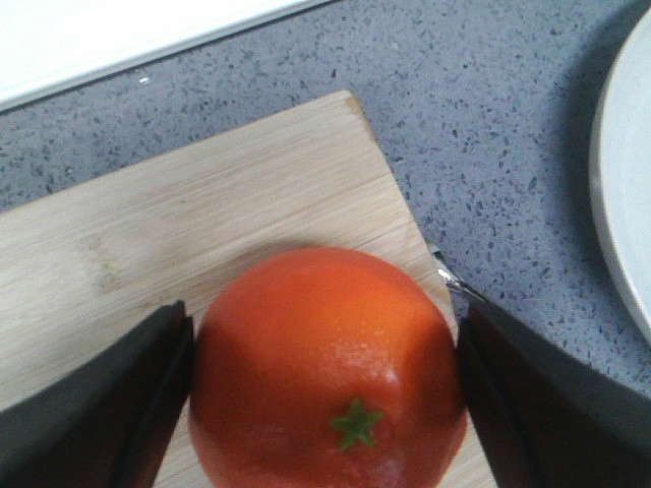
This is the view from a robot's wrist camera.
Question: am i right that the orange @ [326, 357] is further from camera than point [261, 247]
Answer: no

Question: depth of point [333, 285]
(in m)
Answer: 0.107 m

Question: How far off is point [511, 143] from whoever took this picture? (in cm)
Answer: 20.4 cm

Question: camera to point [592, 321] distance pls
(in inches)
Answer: 7.7 in

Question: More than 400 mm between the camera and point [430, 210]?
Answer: no

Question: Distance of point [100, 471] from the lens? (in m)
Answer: 0.076 m

